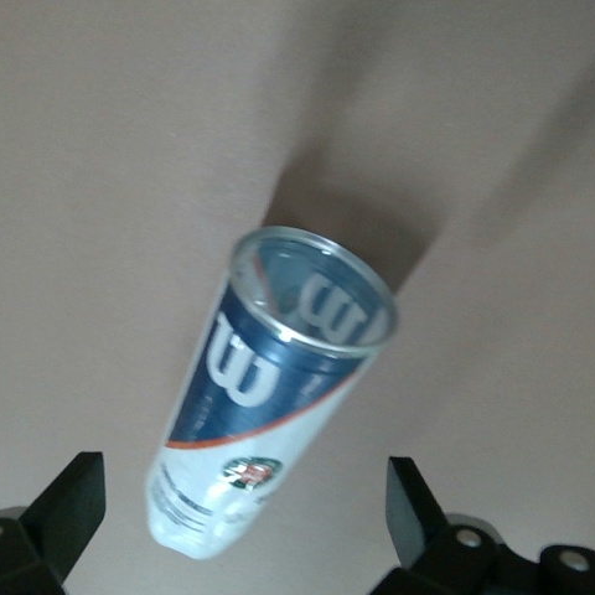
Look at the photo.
Does a 3 cm opening suffice to grasp the can at (304, 316) across its width?
Nope.
I'd like the distance from the camera to the can at (304, 316).
23.6 cm.
